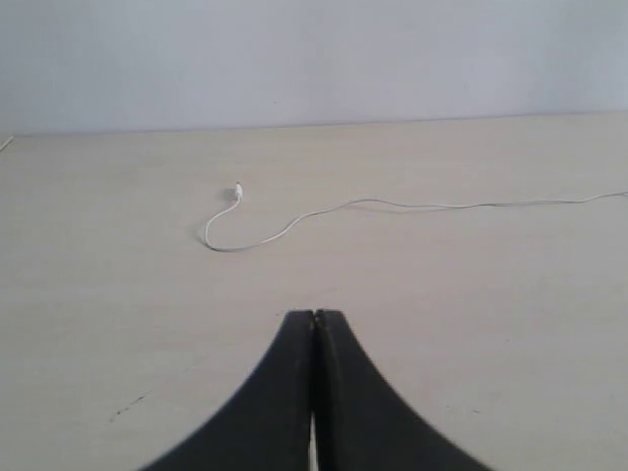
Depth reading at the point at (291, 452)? 6.5 cm
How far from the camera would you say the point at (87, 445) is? 30.9 cm
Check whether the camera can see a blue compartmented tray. Nope
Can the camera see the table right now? Yep
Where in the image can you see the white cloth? I don't see the white cloth anywhere in the frame.
